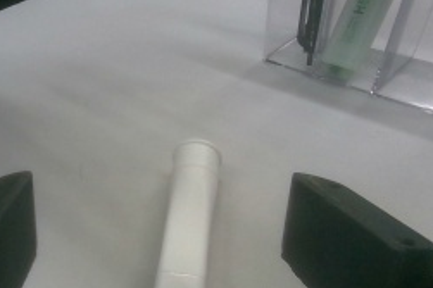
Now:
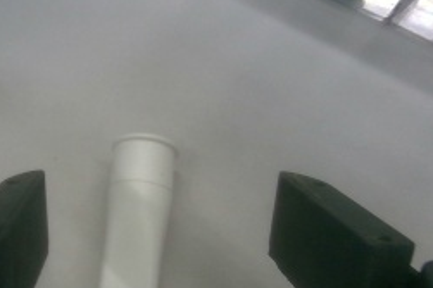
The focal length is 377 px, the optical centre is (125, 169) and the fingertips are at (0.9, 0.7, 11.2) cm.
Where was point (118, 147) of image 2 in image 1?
[178, 149]
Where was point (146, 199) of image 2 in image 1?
[202, 181]
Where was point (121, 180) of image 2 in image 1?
[183, 166]
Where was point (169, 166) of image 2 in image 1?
[216, 165]
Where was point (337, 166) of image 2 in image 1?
[345, 177]
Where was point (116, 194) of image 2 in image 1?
[178, 176]
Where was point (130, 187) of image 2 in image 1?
[190, 170]
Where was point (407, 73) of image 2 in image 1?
[392, 122]
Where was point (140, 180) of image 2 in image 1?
[198, 166]
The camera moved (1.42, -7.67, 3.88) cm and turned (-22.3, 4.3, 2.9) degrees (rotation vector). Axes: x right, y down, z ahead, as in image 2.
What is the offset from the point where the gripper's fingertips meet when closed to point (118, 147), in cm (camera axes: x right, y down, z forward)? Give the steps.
In image 1: (178, 149)
Lens distortion: small
With the camera's turn undone = (178, 149) rotated by (22.3, -4.3, -2.9) degrees = (148, -11)
Disparity in y = -11 − 147 = -158 px
Pixels from centre = -11 − 169 = -180 px
Depth = (focal length × move down − pixels from centre × move ahead) ÷ disparity = (377 × (-7.67) − (-180) × 3.88) ÷ (-158) = (-2891.59 − (-698.4)) ÷ (-158) = -2193.19 ÷ (-158) = 13.9 cm
Right of the camera = (x − centre x) × depth ÷ focal length = (118 − 125) × 13.9 ÷ 377 = -0.3 cm
Down from the camera = (y − centre y) × depth ÷ focal length = (147 − 169) × 13.9 ÷ 377 = -0.8 cm
From the fingertips = (right, down, depth) − fingertips = (-0.3, -0.8, 13.9) − (0.9, 0.7, 11.2) = (-1.2, -1.5, 2.7) cm
If I closed now, would that point be between the fingertips? no
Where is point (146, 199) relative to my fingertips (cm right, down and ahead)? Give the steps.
In image 1: (202, 181)
Lens distortion: small
With the camera's turn undone = (202, 181) rotated by (22.3, -4.3, -2.9) degrees = (173, 26)
Disparity in y = 26 − 199 = -173 px
Pixels from centre = 26 − 169 = -143 px
Depth = (focal length × move down − pixels from centre × move ahead) ÷ disparity = (377 × (-7.67) − (-143) × 3.88) ÷ (-173) = (-2891.59 − (-554.84)) ÷ (-173) = -2336.75 ÷ (-173) = 13.5 cm
Right of the camera = (x − centre x) × depth ÷ focal length = (146 − 125) × 13.5 ÷ 377 = 0.8 cm
Down from the camera = (y − centre y) × depth ÷ focal length = (199 − 169) × 13.5 ÷ 377 = 1.1 cm
From the fingertips = (right, down, depth) − fingertips = (0.8, 1.1, 13.5) − (0.9, 0.7, 11.2) = (-0.1, 0.4, 2.3) cm
If I closed now, would that point be between the fingertips? no
